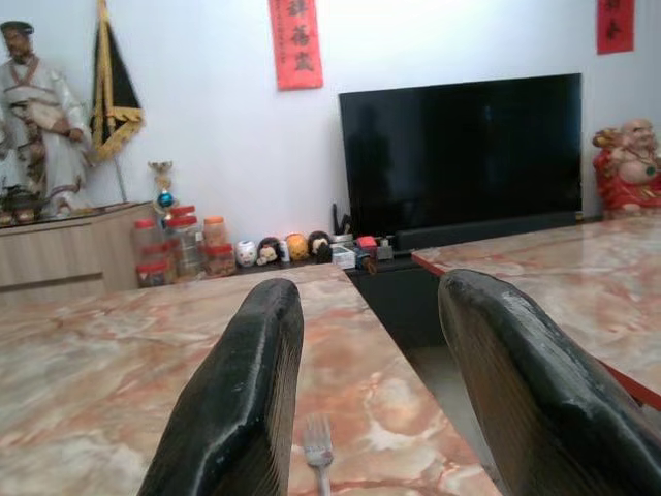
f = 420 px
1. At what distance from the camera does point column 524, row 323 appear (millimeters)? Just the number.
69
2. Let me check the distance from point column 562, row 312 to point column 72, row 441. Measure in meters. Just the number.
0.621
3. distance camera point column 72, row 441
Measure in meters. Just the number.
0.417
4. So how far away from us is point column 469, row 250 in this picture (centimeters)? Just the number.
100.3
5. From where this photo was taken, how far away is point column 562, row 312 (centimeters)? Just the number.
58.5
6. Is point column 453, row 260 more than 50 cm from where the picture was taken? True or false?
True
